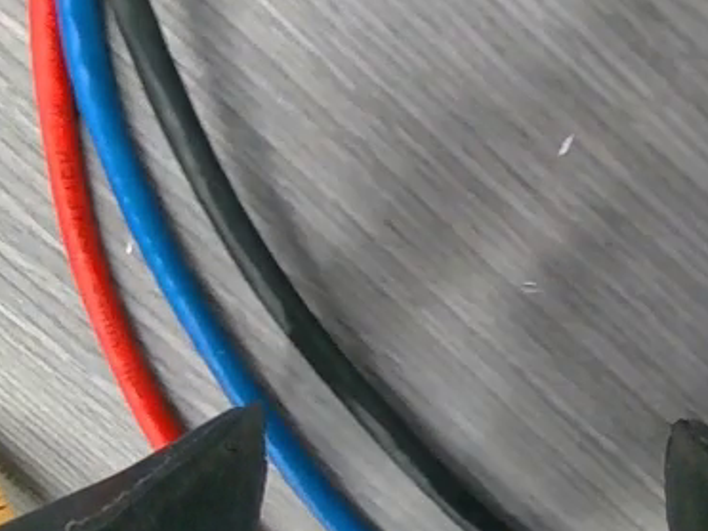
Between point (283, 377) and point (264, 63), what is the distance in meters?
0.059

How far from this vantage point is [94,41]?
0.155 m

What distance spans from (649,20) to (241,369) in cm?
9.8

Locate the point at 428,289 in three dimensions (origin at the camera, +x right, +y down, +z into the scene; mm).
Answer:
(14, 4, 150)

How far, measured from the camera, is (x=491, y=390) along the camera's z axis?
15.2 centimetres

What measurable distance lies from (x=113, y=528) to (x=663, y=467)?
0.316 ft

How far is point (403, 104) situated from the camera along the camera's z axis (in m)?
0.143

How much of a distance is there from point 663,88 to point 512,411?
63mm

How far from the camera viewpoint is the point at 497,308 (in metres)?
0.147

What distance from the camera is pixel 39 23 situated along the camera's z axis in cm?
15.8

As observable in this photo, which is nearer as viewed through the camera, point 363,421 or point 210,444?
point 210,444

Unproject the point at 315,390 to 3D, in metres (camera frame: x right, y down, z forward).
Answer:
(-0.007, 0.025, 0.164)

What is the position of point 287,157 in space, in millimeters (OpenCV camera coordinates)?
(-11, -19, 152)

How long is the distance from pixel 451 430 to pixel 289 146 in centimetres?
6.1

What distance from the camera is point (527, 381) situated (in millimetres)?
149

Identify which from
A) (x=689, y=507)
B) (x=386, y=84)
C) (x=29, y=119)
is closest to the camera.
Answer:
(x=689, y=507)

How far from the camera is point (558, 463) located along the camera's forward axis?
0.497 feet

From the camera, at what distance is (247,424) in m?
0.144

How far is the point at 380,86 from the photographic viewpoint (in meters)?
0.143

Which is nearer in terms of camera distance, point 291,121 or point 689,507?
point 689,507

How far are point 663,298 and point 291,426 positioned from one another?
77mm

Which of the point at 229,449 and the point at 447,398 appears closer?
the point at 229,449

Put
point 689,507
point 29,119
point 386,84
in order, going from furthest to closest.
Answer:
point 29,119 → point 386,84 → point 689,507
